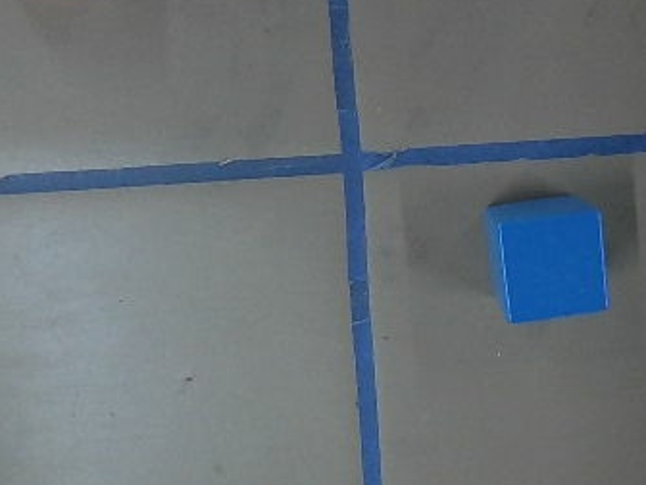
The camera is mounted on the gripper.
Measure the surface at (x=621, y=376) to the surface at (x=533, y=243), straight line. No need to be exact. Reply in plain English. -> About 4 in, straight-line.
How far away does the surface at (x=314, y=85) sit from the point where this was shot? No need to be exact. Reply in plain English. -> Its depth is about 18 in.
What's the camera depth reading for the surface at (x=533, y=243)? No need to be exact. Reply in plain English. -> 16 in, roughly.
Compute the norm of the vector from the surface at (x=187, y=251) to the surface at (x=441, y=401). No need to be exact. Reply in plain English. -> Best guess: 6 in.
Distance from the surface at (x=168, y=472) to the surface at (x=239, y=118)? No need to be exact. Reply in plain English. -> About 8 in, straight-line.
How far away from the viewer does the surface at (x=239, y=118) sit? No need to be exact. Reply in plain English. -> I'd estimate 18 in.
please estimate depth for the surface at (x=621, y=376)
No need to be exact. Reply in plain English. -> Approximately 18 in.
